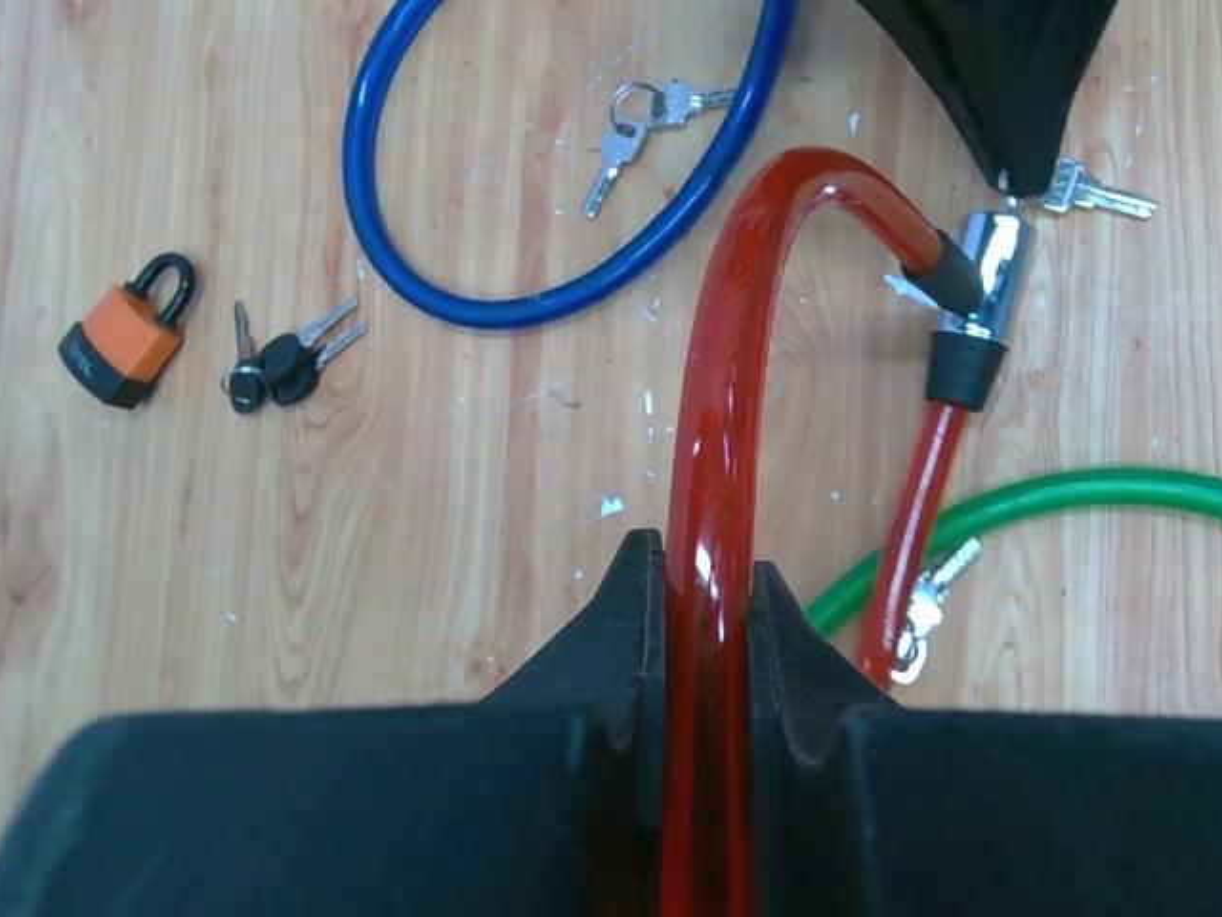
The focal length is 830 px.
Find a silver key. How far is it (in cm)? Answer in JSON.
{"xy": [317, 325], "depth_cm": 35.7}
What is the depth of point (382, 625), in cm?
34.0
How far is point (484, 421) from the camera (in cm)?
33.3
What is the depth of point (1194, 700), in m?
0.248
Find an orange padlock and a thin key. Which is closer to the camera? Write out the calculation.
Orange padlock: pixel (121, 344), depth ≈ 37.3 cm
Thin key: pixel (682, 104), depth ≈ 31.3 cm
Depths: 31.3 < 37.3
Answer: thin key
